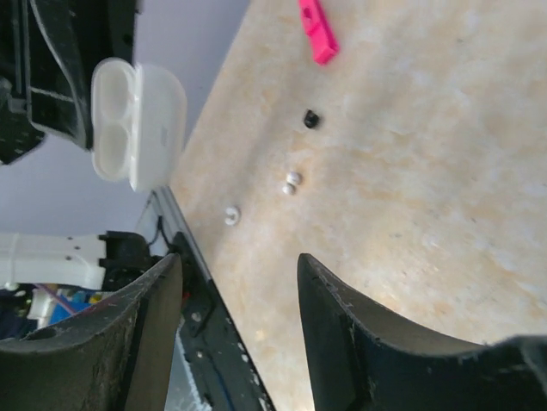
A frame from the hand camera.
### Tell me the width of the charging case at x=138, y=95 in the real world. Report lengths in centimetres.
Just about 4.8 centimetres.

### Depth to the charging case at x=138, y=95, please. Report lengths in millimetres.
It's roughly 183 millimetres from the lens.

